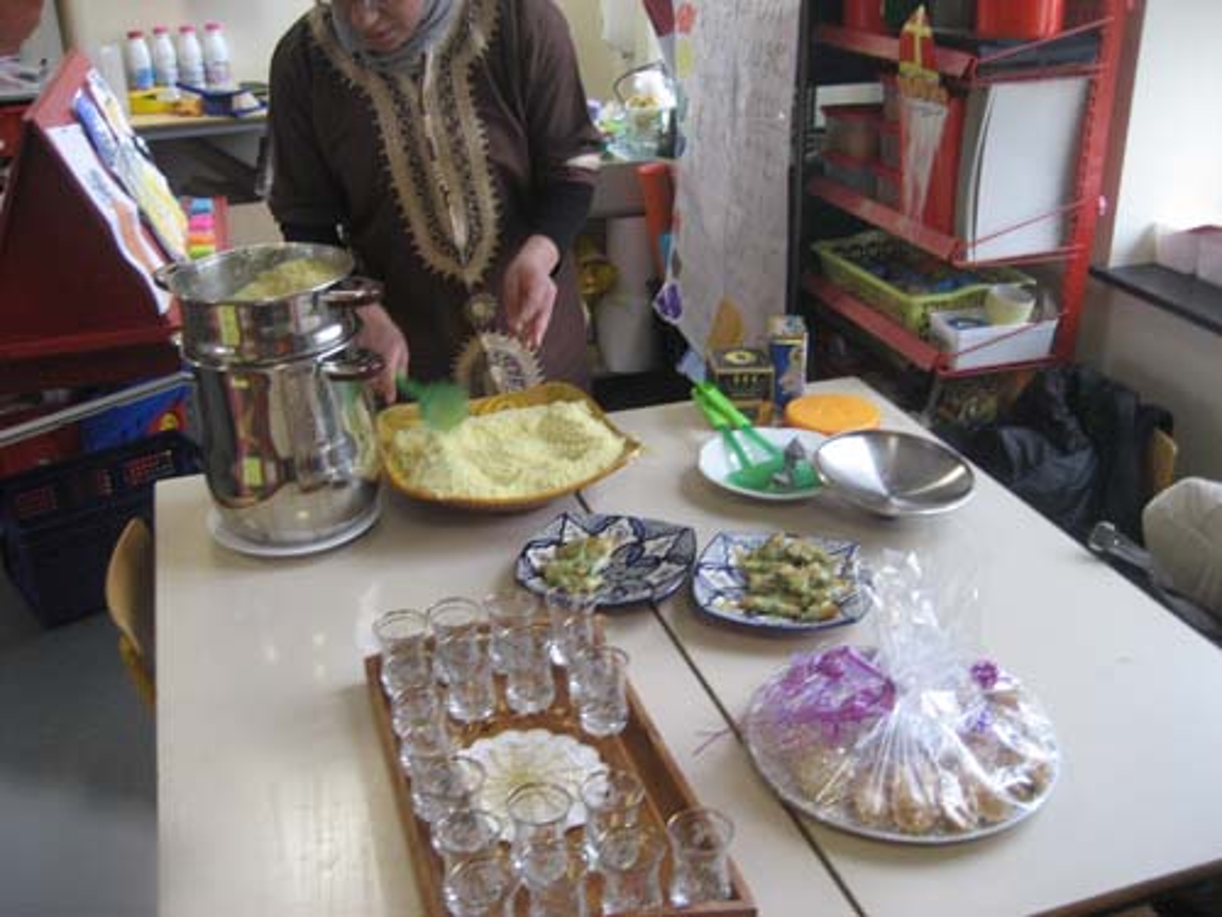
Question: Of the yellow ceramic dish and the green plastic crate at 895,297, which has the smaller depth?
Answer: The yellow ceramic dish, by the look of it.

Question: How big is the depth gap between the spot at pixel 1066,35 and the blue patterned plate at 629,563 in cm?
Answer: Around 75 centimeters, I think.

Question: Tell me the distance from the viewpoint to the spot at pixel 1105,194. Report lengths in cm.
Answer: 335 centimeters or so.

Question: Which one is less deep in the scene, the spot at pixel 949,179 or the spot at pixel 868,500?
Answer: Pretty sure it's the spot at pixel 868,500.

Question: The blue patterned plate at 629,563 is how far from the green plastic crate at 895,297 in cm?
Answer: About 142 centimeters apart.

